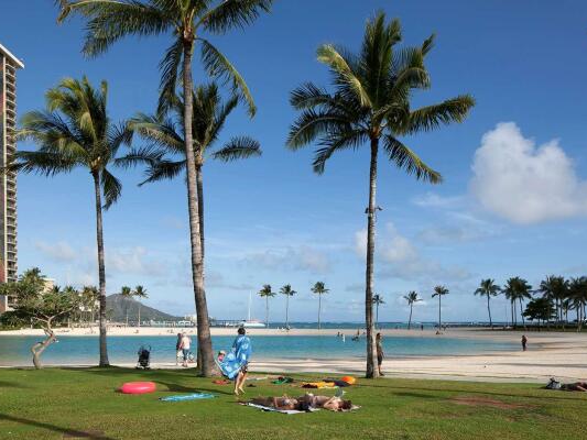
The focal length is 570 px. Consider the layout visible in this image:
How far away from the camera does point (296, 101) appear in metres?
19.7

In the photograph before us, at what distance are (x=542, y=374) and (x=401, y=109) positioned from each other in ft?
47.5

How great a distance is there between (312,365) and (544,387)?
57.8ft

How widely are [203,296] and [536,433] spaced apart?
35.4ft

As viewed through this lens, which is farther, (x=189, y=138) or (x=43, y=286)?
(x=43, y=286)

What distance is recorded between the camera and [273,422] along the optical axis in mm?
9966

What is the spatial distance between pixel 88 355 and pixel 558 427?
48252 millimetres

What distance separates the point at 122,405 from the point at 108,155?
1519 centimetres

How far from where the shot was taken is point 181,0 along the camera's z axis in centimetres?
1643

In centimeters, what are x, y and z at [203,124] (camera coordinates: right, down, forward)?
(-357, -377, 2248)

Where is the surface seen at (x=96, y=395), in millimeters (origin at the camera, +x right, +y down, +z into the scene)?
(-4761, 4243, 13748)

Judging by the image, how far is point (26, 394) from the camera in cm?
1383

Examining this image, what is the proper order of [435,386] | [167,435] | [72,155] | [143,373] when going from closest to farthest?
1. [167,435]
2. [435,386]
3. [143,373]
4. [72,155]

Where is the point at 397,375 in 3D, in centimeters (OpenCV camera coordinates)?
(446, 672, 2439)

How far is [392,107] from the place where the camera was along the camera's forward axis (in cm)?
1834

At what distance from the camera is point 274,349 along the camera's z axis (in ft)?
203

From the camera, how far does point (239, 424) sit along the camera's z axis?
9831 millimetres

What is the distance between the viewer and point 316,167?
2101 centimetres

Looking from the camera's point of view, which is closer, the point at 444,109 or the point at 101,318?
the point at 444,109

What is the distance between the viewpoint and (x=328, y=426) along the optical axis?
31.8 feet

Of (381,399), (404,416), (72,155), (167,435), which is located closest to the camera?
(167,435)

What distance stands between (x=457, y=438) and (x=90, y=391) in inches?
382

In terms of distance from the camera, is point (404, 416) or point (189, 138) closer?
point (404, 416)
